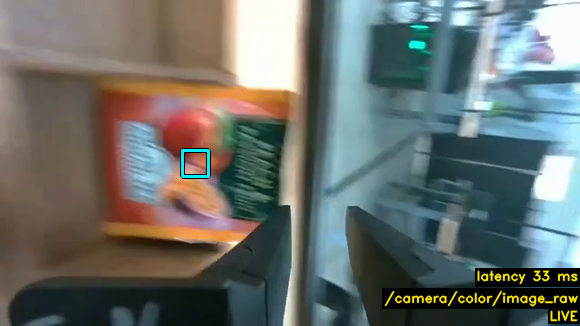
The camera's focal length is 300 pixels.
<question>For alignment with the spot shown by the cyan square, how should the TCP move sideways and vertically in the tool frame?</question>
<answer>You point straight at the spot shown by the cyan square after moving 0.051 metres left and 0.012 metres up.</answer>
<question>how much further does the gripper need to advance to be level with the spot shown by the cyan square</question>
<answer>For the fingertips to be even with the spot shown by the cyan square, the arm must advance 0.021 metres.</answer>
